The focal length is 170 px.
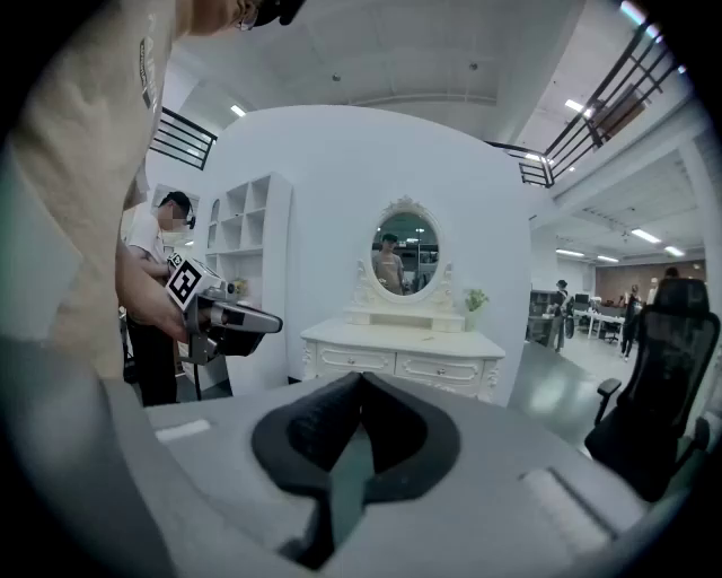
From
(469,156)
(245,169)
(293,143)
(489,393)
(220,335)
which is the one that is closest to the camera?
(220,335)

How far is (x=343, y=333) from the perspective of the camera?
83.5 cm

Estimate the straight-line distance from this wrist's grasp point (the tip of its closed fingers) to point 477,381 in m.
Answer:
0.795

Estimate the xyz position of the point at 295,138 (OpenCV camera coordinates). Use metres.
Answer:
(-0.694, -1.523, 1.305)

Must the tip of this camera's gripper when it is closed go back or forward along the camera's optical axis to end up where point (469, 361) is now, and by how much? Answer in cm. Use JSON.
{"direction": "forward", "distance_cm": 49.5}

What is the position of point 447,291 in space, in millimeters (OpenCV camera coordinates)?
(513, 14, 985)

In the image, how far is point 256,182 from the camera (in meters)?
1.166

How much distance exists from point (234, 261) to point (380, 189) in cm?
153.5

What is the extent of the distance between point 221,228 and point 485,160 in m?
2.315

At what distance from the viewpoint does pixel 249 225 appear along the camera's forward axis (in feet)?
3.995

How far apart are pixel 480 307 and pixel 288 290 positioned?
4.659 feet

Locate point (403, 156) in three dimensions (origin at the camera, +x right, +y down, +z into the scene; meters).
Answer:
(0.285, -0.968, 1.034)

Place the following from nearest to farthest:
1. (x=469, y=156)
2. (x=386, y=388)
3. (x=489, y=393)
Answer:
1. (x=386, y=388)
2. (x=489, y=393)
3. (x=469, y=156)

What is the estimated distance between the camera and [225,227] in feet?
4.430

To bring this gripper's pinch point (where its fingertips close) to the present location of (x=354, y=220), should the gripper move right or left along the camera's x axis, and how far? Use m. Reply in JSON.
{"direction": "left", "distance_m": 0.059}

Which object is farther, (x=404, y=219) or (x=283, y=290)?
(x=283, y=290)

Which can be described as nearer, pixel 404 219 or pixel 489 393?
pixel 489 393

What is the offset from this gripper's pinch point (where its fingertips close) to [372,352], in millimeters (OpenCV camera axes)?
(46, 226, 615)

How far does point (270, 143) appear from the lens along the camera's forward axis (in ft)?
4.580

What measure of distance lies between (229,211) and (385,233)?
154.6 centimetres

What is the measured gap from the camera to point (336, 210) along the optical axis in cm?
120.5

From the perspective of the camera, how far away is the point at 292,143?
1.312 meters

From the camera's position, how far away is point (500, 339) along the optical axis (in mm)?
903

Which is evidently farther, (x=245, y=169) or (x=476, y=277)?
(x=245, y=169)

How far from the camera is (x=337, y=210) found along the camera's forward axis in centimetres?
120.2

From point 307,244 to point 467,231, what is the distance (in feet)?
3.785

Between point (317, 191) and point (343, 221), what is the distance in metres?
0.383
